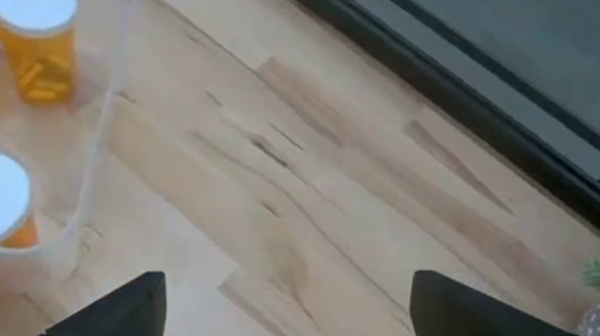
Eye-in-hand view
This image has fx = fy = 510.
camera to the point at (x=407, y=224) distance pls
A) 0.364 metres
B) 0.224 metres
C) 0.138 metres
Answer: A
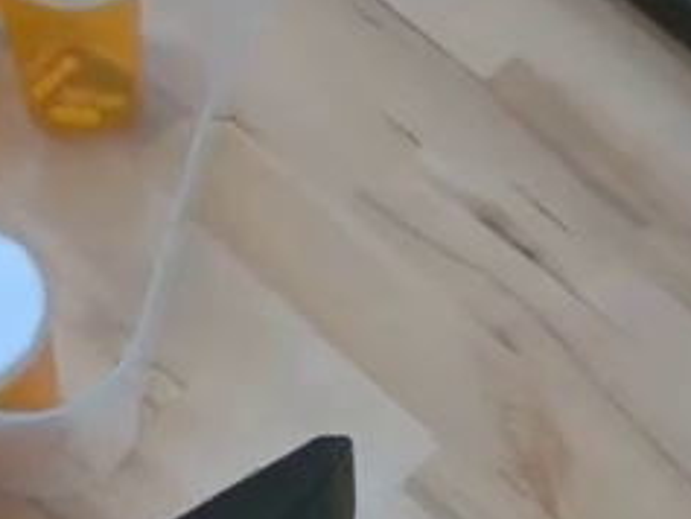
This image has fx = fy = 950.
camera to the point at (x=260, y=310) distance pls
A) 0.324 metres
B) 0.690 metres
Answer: A
